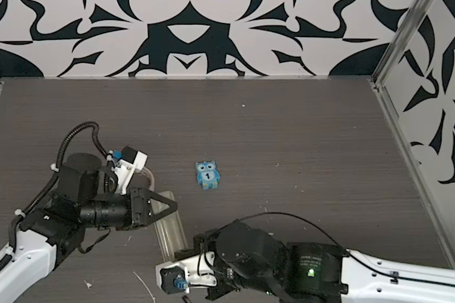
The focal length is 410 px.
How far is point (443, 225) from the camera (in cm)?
99.2
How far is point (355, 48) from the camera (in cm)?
119.3
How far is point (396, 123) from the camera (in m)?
1.199
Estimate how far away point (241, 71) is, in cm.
127.0
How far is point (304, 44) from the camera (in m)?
1.201
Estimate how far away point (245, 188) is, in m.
1.004
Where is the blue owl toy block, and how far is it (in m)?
(207, 173), 1.004 m
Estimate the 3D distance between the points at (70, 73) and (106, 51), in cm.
14.2
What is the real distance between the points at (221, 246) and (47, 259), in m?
0.241
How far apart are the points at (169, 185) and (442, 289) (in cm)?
62.1
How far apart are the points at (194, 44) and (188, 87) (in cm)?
13.9
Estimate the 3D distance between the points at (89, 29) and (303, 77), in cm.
66.5
